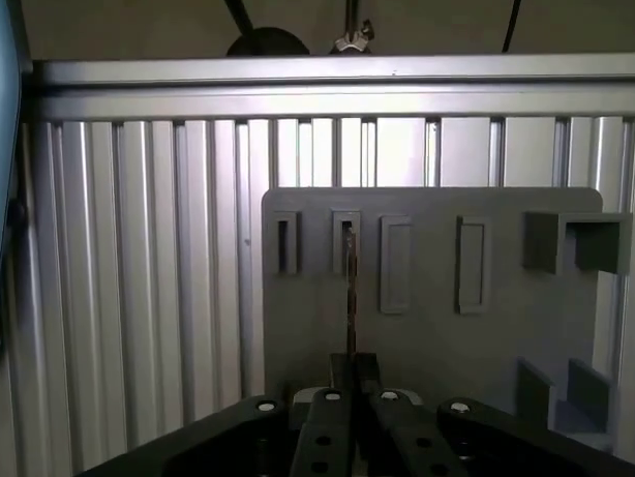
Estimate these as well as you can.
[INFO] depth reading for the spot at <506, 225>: 9.7 in
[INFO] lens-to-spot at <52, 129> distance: 10.3 in
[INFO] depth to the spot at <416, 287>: 9.9 in
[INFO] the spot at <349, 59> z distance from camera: 9.8 in
